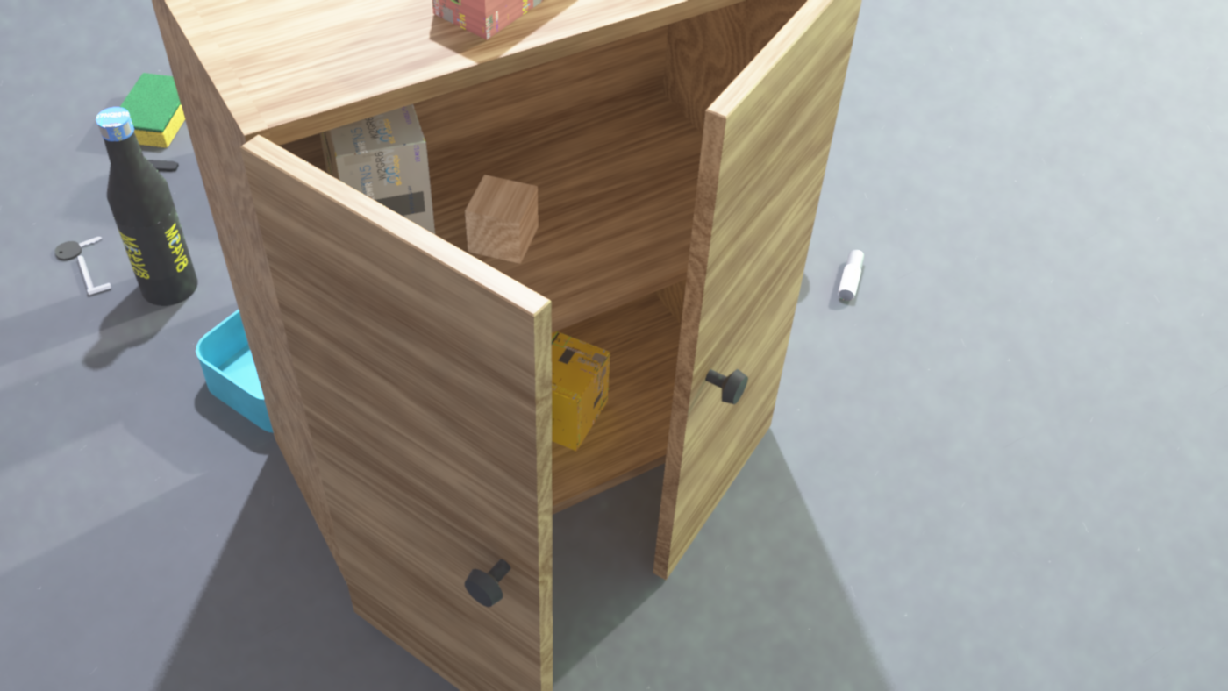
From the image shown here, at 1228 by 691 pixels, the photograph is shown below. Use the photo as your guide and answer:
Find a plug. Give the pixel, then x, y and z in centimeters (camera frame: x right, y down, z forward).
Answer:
(164, 165), at (-53.6, -21.5, 147.0)

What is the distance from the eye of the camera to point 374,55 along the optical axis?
75.6 centimetres

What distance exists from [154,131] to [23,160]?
16.0 centimetres

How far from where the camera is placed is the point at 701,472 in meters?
1.063

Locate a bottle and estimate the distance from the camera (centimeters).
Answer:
[146,216], 123.4 centimeters

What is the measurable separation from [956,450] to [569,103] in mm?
517

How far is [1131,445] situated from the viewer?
1.250 metres

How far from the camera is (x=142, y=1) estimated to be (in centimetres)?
170.1

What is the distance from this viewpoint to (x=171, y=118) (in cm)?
149.7

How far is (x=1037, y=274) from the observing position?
4.623ft

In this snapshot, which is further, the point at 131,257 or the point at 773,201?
the point at 131,257

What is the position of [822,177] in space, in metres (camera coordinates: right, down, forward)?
(0.168, -0.135, 0.994)

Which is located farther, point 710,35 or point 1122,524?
point 1122,524

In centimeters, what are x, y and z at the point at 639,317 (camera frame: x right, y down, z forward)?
(2.8, -3.1, 132.4)

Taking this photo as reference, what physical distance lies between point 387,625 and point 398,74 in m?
0.516

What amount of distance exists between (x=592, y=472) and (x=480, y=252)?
0.281 m

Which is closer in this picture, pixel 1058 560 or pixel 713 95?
pixel 713 95

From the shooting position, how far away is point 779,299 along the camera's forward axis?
1.044 m

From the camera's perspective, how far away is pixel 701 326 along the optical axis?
87.0 centimetres
